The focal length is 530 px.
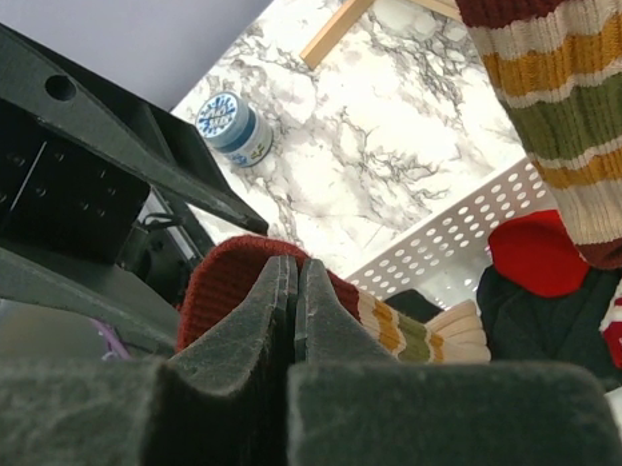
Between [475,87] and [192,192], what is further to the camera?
[475,87]

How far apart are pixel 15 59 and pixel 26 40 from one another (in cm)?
1.1

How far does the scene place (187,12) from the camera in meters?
0.73

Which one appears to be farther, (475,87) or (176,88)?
(176,88)

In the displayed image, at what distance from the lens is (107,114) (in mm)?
168

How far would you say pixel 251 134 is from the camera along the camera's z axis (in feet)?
1.97

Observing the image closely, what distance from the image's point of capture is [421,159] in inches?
20.50

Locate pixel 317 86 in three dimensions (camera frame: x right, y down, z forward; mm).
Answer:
(7, -179, 630)

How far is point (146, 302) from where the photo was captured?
189mm

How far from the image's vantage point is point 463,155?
1.638ft

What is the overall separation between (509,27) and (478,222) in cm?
30.6

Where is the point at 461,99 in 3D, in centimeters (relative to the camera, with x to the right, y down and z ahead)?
(15.3, -13.6, 52.2)

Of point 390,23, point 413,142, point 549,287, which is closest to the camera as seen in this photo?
point 549,287

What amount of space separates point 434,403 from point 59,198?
0.20 m

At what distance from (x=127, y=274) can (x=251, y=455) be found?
16.9 cm

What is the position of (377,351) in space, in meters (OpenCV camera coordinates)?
(0.010, 0.019, 0.083)

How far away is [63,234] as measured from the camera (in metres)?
0.21

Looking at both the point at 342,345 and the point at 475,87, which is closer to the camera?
the point at 342,345

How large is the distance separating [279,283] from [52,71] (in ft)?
0.35

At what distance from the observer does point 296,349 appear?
3.37 inches

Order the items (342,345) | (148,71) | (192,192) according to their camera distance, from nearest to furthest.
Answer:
1. (342,345)
2. (192,192)
3. (148,71)

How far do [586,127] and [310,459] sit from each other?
0.17 metres

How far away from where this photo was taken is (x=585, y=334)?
1.233 feet
